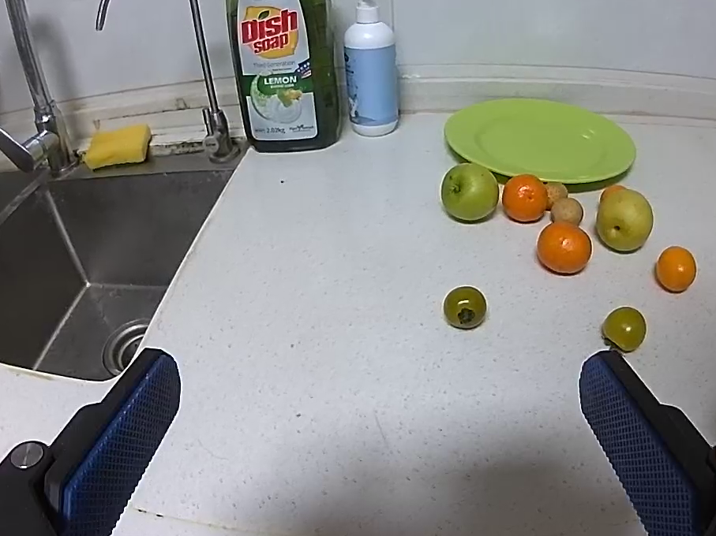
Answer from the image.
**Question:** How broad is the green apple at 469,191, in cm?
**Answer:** 5.0 cm.

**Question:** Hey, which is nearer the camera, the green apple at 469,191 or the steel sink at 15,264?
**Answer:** The green apple.

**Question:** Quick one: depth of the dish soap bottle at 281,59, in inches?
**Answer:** 19.3 in.

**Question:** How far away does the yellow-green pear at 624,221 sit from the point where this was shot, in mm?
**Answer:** 352 mm.

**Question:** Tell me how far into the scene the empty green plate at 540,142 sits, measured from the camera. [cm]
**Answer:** 54.0 cm.

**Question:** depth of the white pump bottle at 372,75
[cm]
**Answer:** 53.4 cm.

